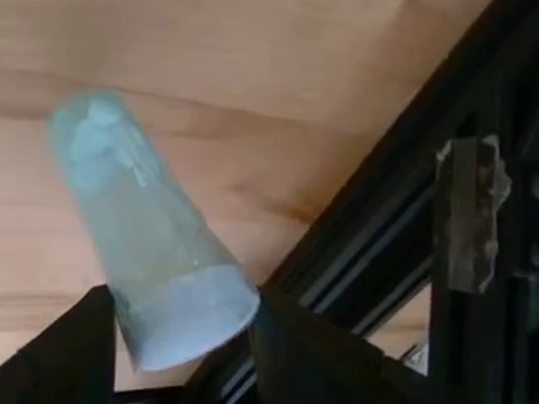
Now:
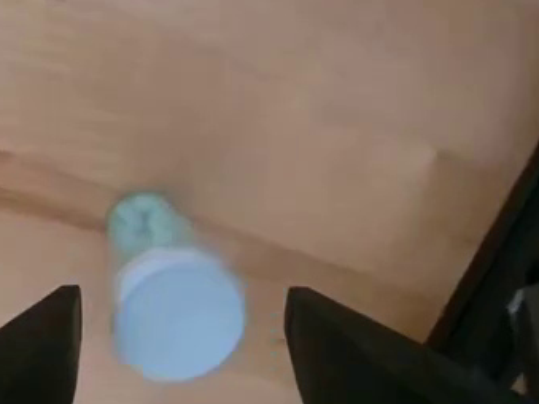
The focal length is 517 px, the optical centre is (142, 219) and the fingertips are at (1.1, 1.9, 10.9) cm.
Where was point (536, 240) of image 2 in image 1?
[478, 91]
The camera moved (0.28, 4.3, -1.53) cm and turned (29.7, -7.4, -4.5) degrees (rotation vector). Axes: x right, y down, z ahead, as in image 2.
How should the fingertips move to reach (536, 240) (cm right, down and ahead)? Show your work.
Match in image 1: (478, 91)
Lens distortion: small
Without the rotation = (478, 91) rotated by (-29.7, 7.4, 4.5) degrees = (591, 400)
Shift in y = 400 − 240 = 160 px
Pixels from centre = 400 − 219 = 181 px
Depth = (focal length × move down − pixels from centre × move ahead) ÷ shift = (517 × 4.3 − 181 × (-1.53)) ÷ 160 = (2223.1 − (-276.93)) ÷ 160 = 2500.03 ÷ 160 = 15.6 cm
Right of the camera ≈ 12.1 cm
Down from the camera ≈ 0.7 cm
From the fingertips = (right, down, depth) − fingertips = (12.1, 0.7, 15.6) − (1.1, 1.9, 10.9) = (11.0, -1.2, 4.7) cm
Would the fingertips close on that exact spot? no
